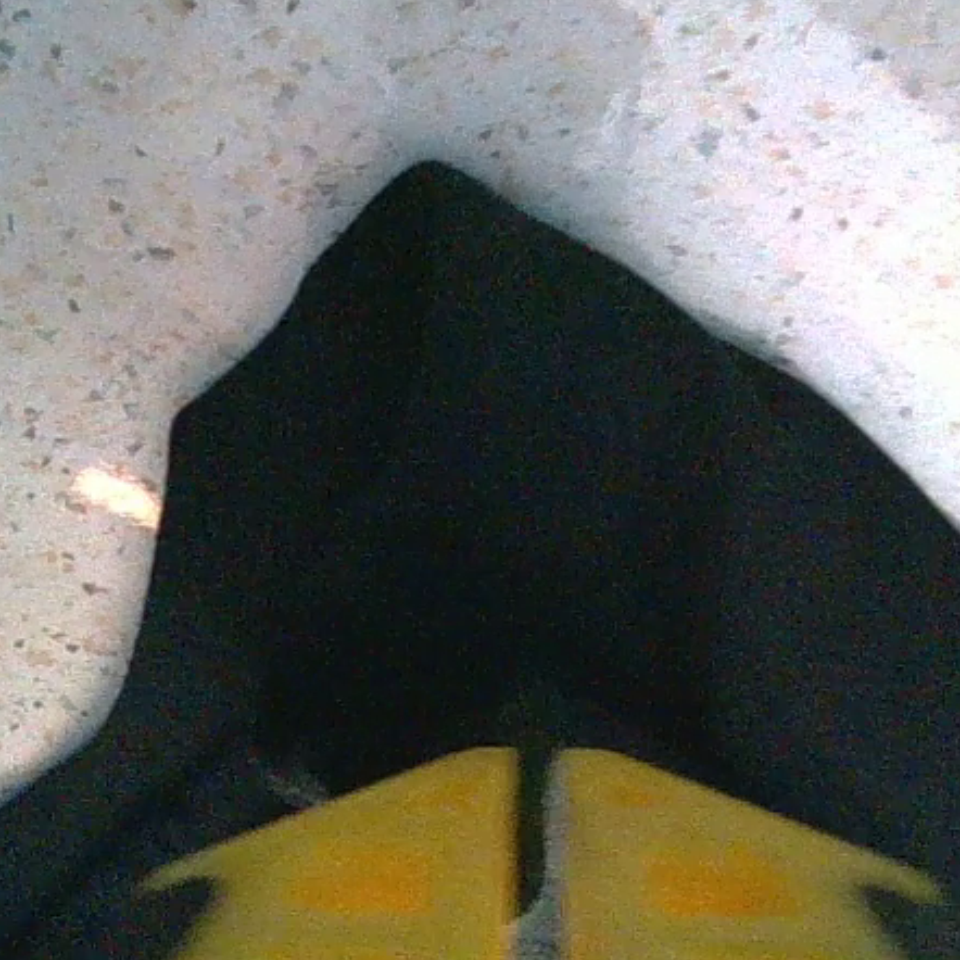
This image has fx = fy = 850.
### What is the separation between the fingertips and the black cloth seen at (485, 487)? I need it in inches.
The fingertips are 2 in from the black cloth seen at (485, 487).

